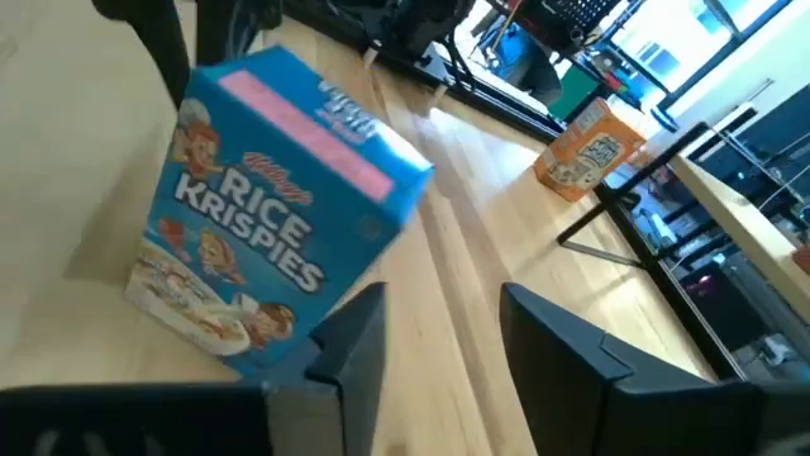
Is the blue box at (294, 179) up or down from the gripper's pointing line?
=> up
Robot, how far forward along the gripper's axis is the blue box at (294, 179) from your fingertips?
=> 1.5 cm
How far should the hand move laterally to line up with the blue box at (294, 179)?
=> left: 4.3 cm
